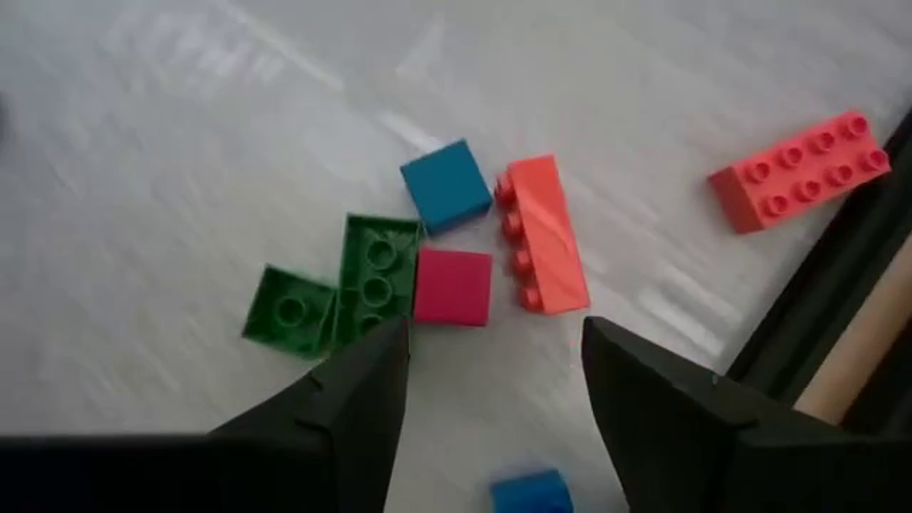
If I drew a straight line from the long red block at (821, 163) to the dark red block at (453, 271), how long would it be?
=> approx 173 mm
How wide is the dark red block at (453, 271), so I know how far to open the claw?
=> Maybe 30 mm.
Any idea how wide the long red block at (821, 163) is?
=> Around 31 mm, I'd say.
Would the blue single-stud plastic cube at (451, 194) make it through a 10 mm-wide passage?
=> No
